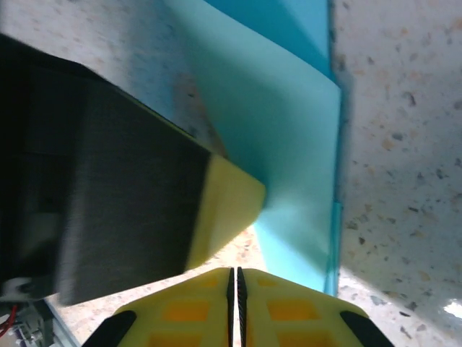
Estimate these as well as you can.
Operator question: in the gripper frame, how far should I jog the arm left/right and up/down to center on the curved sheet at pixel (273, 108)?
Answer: Move 1.3 cm right and 4.9 cm up.
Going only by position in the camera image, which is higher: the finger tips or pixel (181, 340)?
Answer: In the camera image, the finger tips appear higher than pixel (181, 340).
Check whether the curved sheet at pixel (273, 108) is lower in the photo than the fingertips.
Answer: No.
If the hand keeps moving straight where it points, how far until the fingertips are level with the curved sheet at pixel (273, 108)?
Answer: Approx. 3.5 cm.
